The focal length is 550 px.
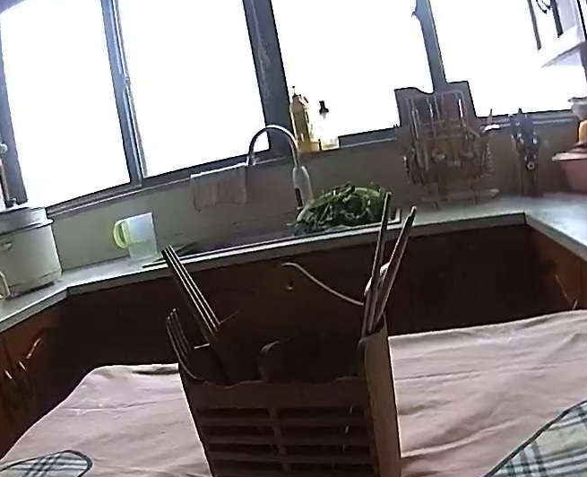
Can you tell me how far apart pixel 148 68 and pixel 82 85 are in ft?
1.119

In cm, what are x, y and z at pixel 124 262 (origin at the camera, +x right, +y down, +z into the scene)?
(-63.6, 7.5, 201.6)

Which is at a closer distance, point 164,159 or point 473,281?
point 473,281

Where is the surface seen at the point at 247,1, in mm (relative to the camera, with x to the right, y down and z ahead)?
(-200, -1022, 2206)

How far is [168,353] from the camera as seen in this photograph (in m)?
1.653

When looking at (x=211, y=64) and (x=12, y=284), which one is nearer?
(x=12, y=284)

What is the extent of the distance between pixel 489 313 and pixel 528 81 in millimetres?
1105

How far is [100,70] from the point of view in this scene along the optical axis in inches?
93.23

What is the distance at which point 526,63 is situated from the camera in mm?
2004

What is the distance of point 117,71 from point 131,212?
67.6 centimetres

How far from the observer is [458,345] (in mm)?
675

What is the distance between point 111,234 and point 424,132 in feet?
4.338

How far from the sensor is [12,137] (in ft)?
8.095

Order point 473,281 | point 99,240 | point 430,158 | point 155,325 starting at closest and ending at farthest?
1. point 473,281
2. point 155,325
3. point 430,158
4. point 99,240

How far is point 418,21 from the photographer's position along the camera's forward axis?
2.097 meters

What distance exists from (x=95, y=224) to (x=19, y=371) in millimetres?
976

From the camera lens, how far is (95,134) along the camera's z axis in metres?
2.417

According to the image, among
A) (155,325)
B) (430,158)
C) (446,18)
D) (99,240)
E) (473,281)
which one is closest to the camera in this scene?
(473,281)

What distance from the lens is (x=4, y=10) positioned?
2.358 metres

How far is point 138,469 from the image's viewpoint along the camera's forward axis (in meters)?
0.501

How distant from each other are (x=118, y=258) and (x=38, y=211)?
0.451 metres

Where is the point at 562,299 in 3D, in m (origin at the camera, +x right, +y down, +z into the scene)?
(0.593, 0.116, 1.115)
